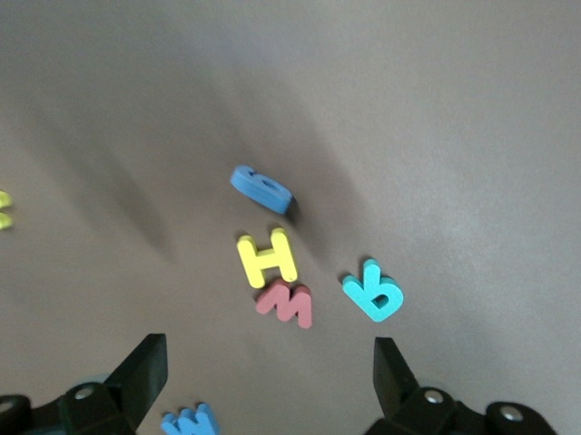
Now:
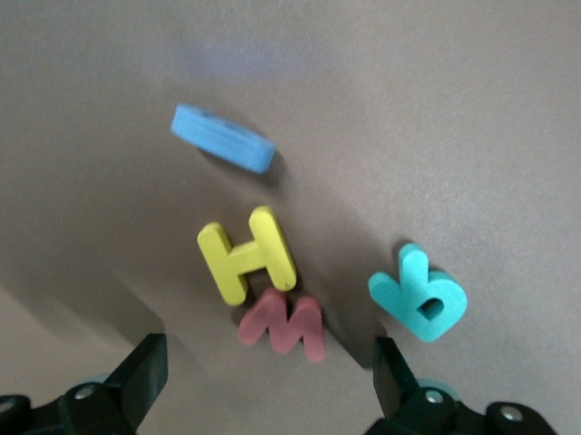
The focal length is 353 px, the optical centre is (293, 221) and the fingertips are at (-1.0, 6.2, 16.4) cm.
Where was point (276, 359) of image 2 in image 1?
[279, 324]
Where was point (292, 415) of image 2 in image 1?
[286, 363]
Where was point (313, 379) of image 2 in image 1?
[302, 339]
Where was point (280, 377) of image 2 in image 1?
[281, 336]
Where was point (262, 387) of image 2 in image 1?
[268, 342]
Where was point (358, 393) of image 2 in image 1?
[331, 352]
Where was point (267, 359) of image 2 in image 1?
[273, 324]
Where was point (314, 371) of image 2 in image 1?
[303, 334]
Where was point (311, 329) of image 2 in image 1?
[303, 307]
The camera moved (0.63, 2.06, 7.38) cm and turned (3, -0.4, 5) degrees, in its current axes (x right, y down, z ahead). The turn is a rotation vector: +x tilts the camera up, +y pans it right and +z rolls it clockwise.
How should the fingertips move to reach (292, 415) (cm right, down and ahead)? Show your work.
Match in image 1: (286, 363)
Lens distortion: small
With the camera's turn undone = (286, 363) rotated by (-3, 0.4, -5) degrees = (302, 385)
Parallax in y = 385 - 415 = -30 px
Pixels from centre = 385 - 221 = 164 px
Depth = (focal length * move down - pixels from centre * move ahead) / parallax = (353 * 2.06 - 164 * 7.38) / (-30) = (727.18 - 1210.32) / (-30) = -483.14 / (-30) = 16.1 cm
Right of the camera ~ 0.0 cm
Down from the camera ~ 9.0 cm
Offset = (right, down, depth) - fingertips = (0.0, 9.0, 16.1) - (-1.0, 6.2, 16.4) = (1.0, 2.8, -0.3) cm
Between the fingers? no
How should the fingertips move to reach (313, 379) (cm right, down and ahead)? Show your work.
Match in image 1: (302, 339)
Lens distortion: small
With the camera's turn undone = (302, 339) rotated by (-3, 0.4, -5) degrees = (316, 359)
Parallax in y = 359 - 379 = -20 px
Pixels from centre = 359 - 221 = 138 px
Depth = (focal length * move down - pixels from centre * move ahead) / parallax = (353 * 2.06 - 138 * 7.38) / (-20) = (727.18 - 1018.44) / (-20) = -291.26 / (-20) = 14.6 cm
Right of the camera = (x - centre x) * depth / focal length = (313 - 293) * 14.6 / 353 = 0.8 cm
Down from the camera = (y - centre y) * depth / focal length = (379 - 221) * 14.6 / 353 = 6.5 cm
Offset = (right, down, depth) - fingertips = (0.8, 6.5, 14.6) - (-1.0, 6.2, 16.4) = (1.8, 0.3, -1.8) cm
Between the fingers? yes
